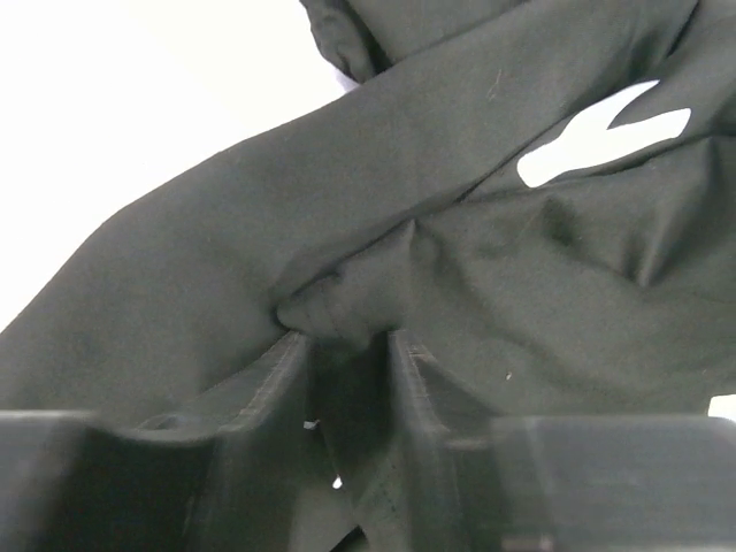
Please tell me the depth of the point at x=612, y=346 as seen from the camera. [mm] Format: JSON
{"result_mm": 156}
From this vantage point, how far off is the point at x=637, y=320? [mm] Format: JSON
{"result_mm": 154}
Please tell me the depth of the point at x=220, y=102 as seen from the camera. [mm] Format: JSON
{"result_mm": 138}
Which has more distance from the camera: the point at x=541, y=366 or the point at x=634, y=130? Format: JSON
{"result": "point at x=541, y=366"}
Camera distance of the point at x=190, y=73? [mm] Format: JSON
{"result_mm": 134}
